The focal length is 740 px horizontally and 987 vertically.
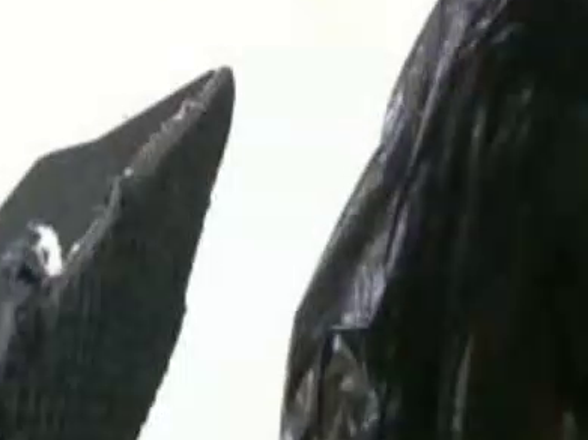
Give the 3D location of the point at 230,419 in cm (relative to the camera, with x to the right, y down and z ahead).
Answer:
(-3.2, 8.4, 44.6)

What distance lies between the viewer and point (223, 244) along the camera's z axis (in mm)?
483

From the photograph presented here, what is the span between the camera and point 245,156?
495 mm

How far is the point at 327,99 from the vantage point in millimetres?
488

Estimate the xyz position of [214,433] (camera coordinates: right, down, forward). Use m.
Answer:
(-0.041, 0.089, 0.447)

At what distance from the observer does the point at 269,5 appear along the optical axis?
1.727ft

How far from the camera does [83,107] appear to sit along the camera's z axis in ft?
1.819

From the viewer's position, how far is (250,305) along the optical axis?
463 mm

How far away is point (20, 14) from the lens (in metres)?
0.604

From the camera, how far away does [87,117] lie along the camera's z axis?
0.550 m

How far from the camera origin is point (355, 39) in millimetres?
493
